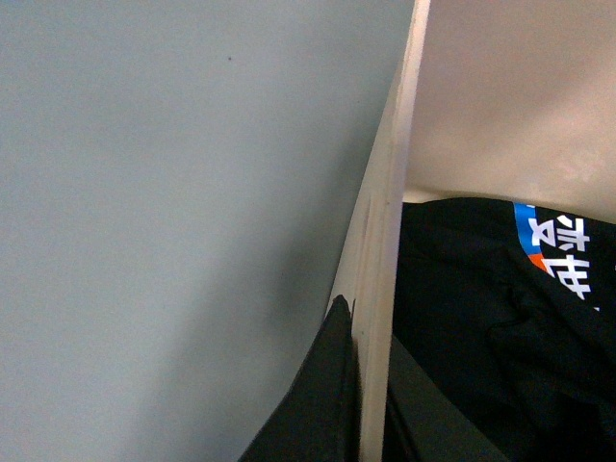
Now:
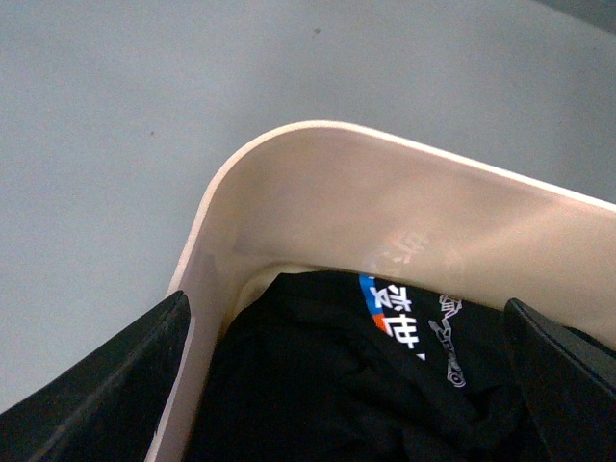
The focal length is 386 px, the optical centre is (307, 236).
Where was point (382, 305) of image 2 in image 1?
[541, 243]
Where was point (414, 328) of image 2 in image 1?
[584, 274]
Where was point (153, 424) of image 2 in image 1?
on the gripper
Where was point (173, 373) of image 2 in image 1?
on the gripper
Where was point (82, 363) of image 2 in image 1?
on the gripper
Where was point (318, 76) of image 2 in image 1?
out of view
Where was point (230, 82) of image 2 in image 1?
out of view
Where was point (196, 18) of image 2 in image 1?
out of view
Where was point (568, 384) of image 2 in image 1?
on the gripper
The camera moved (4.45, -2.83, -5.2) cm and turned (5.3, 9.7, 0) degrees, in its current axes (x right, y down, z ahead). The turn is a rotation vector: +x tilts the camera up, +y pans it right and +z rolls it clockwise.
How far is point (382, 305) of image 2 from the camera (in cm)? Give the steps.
In image 1: (541, 243)
Lens distortion: small
Corrected for the turn = (541, 243) rotated by (-5.3, -9.7, 0) degrees = (460, 277)
Parallax in x = 460 - 382 = 78 px
Pixels from centre = 460 - 307 = 153 px
Depth = (focal length * move right - pixels from centre * move ahead) / parallax = (386 * 4.45 - 153 * (-5.2)) / 78 = (1717.7 - (-795.6)) / 78 = 2513.3 / 78 = 32.2 cm
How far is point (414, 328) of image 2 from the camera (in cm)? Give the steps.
In image 1: (584, 274)
Lens distortion: small
Corrected for the turn = (584, 274) rotated by (-5.3, -9.7, 0) degrees = (498, 305)
Parallax in x = 498 - 414 = 84 px
Pixels from centre = 498 - 307 = 191 px
Depth = (focal length * move right - pixels from centre * move ahead) / parallax = (386 * 4.45 - 191 * (-5.2)) / 84 = (1717.7 - (-993.2)) / 84 = 2710.9 / 84 = 32.3 cm
